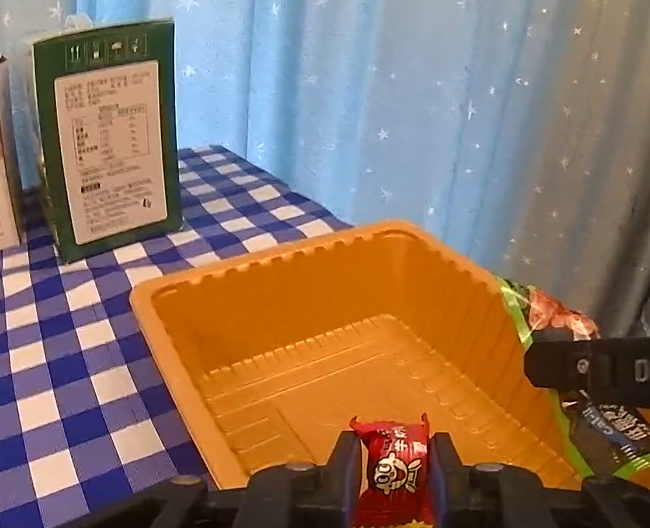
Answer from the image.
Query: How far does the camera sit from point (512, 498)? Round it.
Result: 8 centimeters
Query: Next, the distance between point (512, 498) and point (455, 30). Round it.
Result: 85 centimeters
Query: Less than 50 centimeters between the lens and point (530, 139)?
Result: No
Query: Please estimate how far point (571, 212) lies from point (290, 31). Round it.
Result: 73 centimeters
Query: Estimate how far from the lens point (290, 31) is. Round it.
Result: 78 centimeters
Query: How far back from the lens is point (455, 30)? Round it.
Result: 79 centimeters
